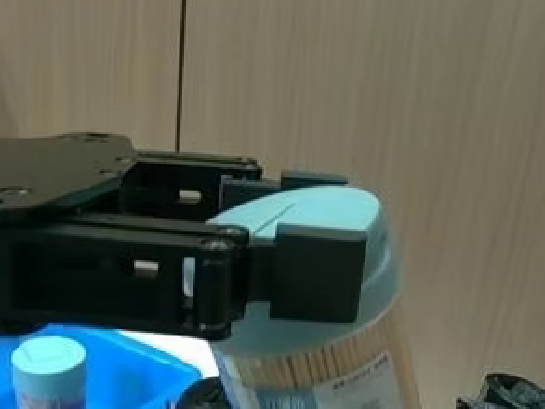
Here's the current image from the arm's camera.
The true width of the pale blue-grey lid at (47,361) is 4.6 centimeters.
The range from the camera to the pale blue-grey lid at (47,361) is 50.2 centimeters.
